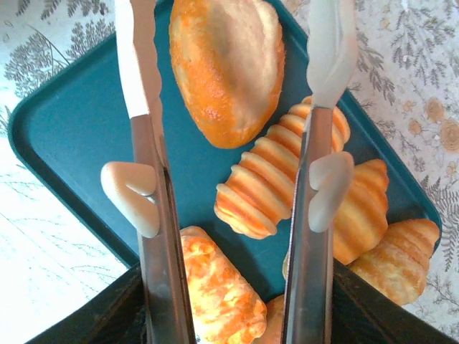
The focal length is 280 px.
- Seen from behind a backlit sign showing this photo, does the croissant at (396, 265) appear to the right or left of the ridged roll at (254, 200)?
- Left
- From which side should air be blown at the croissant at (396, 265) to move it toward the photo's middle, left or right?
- Right
